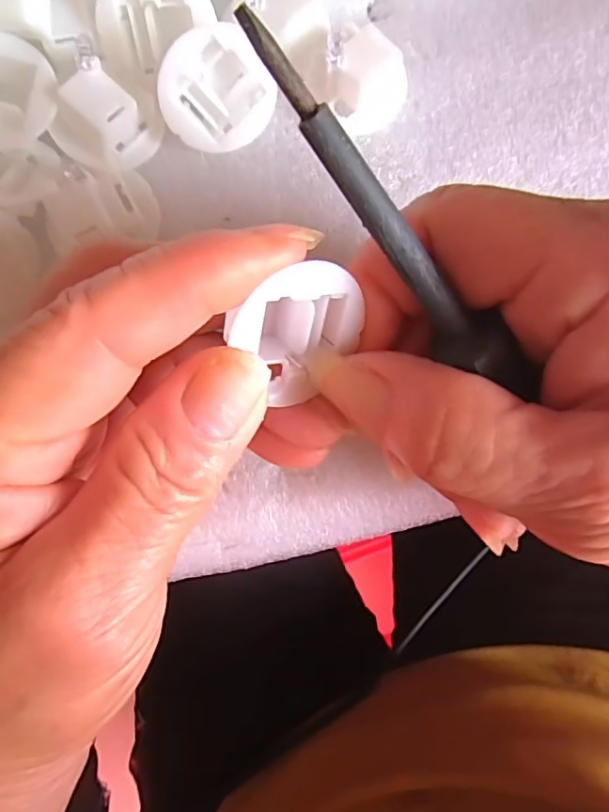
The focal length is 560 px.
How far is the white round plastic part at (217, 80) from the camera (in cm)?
16.0
